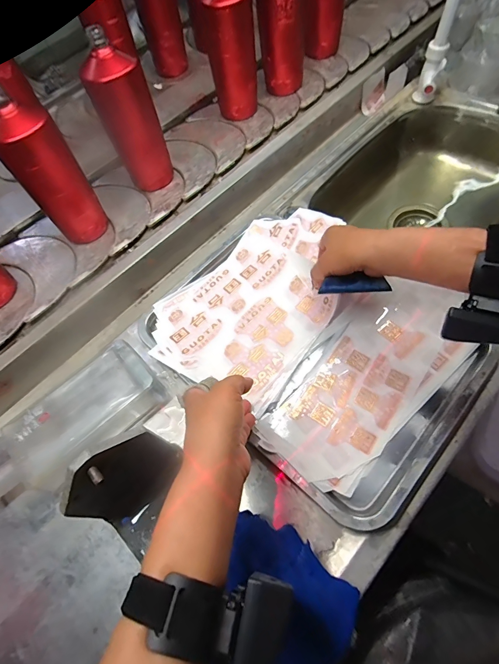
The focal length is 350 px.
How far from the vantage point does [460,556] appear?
0.901 metres

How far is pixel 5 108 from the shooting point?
1.368ft

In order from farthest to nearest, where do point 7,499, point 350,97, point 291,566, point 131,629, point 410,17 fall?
point 410,17 > point 350,97 > point 7,499 > point 291,566 > point 131,629

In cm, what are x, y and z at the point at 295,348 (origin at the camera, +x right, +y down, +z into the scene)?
(5.9, 2.1, 44.9)

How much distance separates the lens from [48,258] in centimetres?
56.8

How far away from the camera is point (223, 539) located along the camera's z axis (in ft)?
0.762

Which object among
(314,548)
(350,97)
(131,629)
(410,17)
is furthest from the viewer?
(410,17)

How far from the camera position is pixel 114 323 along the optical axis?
1.835ft

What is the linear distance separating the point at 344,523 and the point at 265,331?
23.8cm

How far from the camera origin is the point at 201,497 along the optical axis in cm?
23.2

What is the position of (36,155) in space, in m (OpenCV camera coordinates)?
(-0.272, -0.225, 0.445)

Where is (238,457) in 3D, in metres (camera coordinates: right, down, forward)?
(-0.009, 0.096, 0.268)

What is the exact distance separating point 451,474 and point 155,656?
105.9cm

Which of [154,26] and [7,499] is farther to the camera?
[154,26]

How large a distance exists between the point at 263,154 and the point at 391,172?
0.308 meters

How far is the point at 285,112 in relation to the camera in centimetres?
66.9

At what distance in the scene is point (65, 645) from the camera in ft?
1.097

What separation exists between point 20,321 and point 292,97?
0.647 m

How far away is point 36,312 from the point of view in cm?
51.2

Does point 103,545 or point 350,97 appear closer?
point 103,545

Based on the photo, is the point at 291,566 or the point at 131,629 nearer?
the point at 131,629

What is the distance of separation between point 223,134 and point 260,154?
11.8cm

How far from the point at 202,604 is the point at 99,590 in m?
0.220
